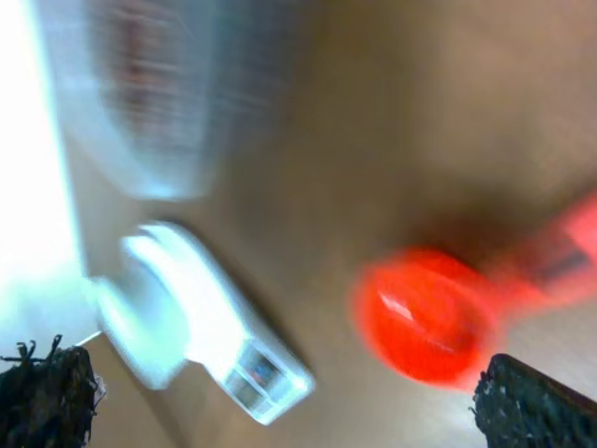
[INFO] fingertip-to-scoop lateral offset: right 2.6 inches
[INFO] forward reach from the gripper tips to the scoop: 3.2 inches
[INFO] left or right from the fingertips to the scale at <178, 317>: left
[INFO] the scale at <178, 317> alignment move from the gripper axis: left 3.9 inches, then down 5.8 inches
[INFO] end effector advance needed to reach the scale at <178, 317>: 8.3 inches
